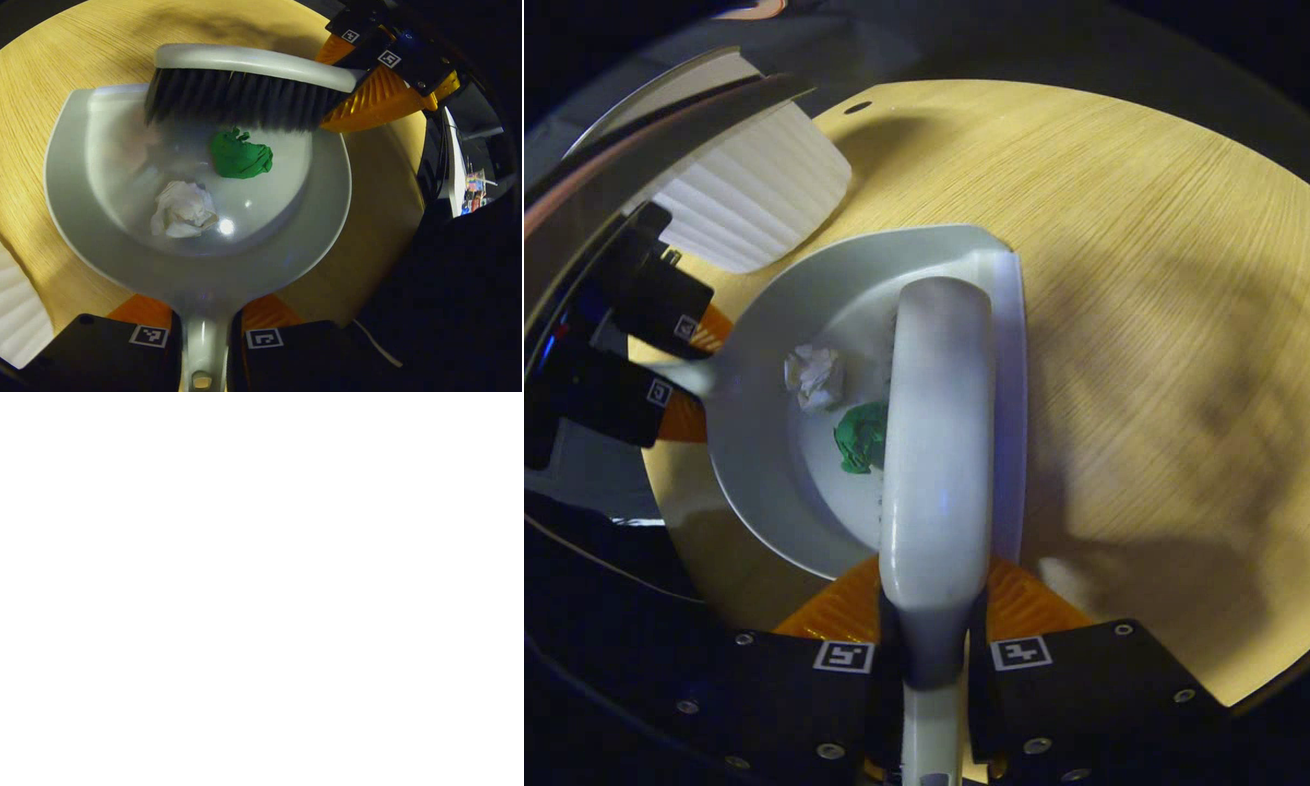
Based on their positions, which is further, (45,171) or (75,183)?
(75,183)

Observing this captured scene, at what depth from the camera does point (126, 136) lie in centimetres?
12.5

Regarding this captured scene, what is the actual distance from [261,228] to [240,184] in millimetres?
43

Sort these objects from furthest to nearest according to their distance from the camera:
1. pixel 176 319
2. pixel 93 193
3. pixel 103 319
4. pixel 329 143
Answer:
pixel 329 143 > pixel 93 193 > pixel 176 319 > pixel 103 319

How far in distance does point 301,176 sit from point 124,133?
5.85 inches

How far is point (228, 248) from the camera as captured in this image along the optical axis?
0.507 ft

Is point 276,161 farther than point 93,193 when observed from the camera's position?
Yes

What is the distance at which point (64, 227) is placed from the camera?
0.255 ft

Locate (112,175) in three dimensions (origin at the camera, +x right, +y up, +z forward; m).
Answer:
(-0.108, 0.017, 0.124)

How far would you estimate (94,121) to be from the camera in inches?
4.41

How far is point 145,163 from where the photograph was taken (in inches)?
5.24

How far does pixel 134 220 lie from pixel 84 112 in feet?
0.352

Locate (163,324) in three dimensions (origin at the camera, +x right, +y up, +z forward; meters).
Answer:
(-0.040, -0.069, 0.071)

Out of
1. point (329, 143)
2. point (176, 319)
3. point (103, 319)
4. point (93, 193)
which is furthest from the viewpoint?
point (329, 143)

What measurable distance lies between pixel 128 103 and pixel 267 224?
0.157 metres

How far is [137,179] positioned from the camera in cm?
13.1

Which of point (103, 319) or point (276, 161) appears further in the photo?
point (276, 161)

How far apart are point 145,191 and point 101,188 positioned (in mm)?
36

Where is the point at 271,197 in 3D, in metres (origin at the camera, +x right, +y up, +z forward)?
(0.009, -0.002, 0.168)

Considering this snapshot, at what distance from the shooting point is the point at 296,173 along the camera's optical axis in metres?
0.174

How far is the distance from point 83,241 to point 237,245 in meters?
0.111

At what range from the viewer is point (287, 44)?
208 mm

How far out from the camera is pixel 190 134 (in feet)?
0.468
